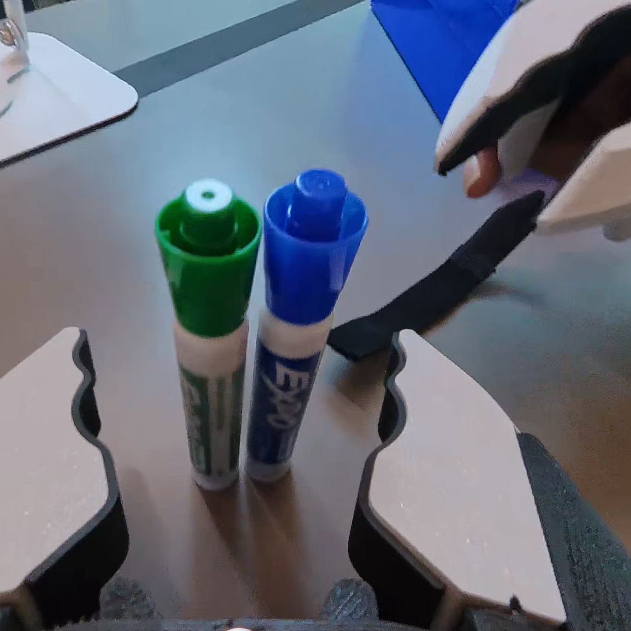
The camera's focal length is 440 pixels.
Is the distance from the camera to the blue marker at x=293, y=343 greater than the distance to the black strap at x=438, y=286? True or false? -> false
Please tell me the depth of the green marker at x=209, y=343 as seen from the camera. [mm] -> 89 millimeters
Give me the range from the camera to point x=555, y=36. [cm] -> 15.0 centimeters
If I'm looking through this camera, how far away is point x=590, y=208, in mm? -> 128 millimeters
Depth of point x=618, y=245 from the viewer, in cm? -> 29.4 centimeters
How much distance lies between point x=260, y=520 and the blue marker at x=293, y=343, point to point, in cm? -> 8.9 centimeters
